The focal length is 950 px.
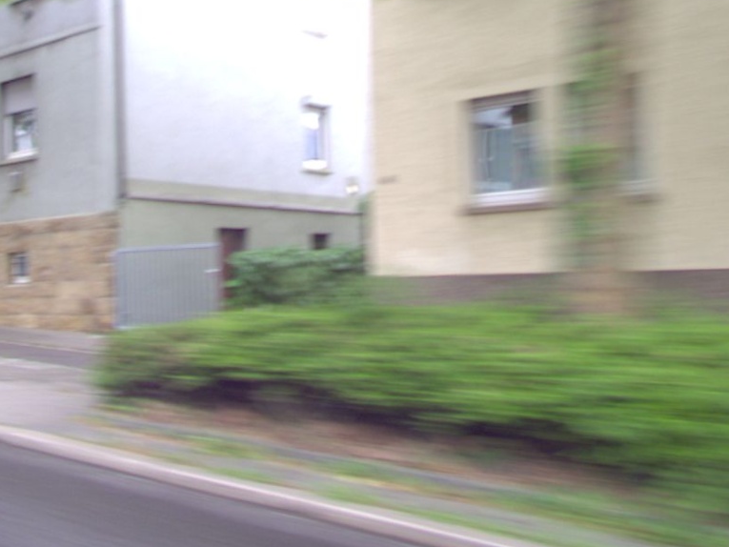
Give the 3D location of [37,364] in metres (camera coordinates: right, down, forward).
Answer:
(-4.29, 1.16, 12.12)

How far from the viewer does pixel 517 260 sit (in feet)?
39.6

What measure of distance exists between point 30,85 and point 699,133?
1280 cm

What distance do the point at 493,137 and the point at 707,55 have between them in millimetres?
2772

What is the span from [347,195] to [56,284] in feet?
25.4

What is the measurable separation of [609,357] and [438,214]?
7656mm

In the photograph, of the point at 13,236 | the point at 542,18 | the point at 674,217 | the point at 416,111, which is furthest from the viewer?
the point at 13,236

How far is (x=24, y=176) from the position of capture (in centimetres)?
1794

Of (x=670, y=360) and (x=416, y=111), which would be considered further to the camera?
(x=416, y=111)

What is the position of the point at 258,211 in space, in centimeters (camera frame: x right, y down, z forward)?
(-225, -127, 1983)

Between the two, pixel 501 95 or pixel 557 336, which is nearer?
pixel 557 336

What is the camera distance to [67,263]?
56.2 ft

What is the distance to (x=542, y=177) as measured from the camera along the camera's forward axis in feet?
39.2

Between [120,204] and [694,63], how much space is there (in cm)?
1003

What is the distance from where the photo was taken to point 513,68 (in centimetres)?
1203

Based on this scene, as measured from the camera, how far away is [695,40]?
426 inches

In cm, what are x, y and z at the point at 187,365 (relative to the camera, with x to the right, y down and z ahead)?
(-252, 125, 1326)

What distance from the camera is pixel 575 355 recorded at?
16.6 feet

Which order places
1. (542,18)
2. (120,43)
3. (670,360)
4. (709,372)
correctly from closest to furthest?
1. (709,372)
2. (670,360)
3. (542,18)
4. (120,43)

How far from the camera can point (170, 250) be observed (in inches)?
615

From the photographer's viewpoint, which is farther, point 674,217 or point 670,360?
point 674,217

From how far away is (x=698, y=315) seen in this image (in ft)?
19.1

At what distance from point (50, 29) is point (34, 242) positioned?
13.1ft
